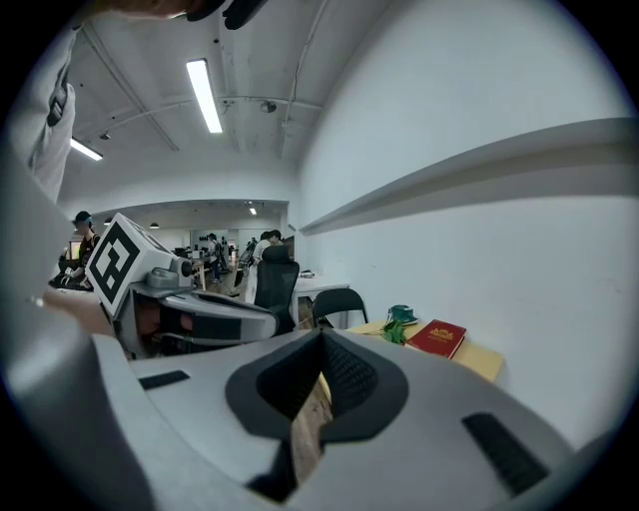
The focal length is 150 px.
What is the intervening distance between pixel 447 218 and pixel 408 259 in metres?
0.328

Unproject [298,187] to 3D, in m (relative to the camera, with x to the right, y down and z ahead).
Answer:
(-0.567, -1.631, 3.366)

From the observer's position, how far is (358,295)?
1284 mm

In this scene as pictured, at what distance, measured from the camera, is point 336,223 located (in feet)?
5.856

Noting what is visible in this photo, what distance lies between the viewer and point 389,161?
2.317ft

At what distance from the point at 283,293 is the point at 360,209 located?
3.385 feet

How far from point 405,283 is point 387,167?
69.0 centimetres

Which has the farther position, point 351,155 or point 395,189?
point 351,155

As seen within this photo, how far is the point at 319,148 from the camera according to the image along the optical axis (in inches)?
72.09

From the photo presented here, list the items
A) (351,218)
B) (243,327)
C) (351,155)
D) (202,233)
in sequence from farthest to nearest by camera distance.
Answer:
(202,233), (351,218), (351,155), (243,327)

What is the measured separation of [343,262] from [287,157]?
3037 mm

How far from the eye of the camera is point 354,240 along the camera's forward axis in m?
1.406

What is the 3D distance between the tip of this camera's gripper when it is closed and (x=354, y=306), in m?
1.222

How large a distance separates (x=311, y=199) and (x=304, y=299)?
2.095 metres

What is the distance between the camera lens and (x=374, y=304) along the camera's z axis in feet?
3.729

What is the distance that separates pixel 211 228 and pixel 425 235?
17.912ft

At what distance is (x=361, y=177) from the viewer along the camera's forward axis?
0.980 metres

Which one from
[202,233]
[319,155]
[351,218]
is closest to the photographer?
[351,218]

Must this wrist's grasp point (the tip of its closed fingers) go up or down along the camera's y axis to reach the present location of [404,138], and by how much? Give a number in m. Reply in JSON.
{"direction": "up", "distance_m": 0.635}

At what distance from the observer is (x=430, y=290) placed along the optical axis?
2.230ft

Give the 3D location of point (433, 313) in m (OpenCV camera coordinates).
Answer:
(0.582, 0.302, 0.653)

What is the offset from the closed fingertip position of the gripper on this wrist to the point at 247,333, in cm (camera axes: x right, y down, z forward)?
(-5.9, 1.5, 0.9)

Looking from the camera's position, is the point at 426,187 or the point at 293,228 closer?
the point at 426,187

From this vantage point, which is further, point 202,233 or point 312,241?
point 202,233

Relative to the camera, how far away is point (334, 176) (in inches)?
55.81

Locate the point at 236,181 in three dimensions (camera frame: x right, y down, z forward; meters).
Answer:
(-1.918, -1.674, 2.908)

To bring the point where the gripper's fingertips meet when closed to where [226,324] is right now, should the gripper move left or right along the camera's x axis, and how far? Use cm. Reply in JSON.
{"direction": "left", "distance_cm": 7.2}
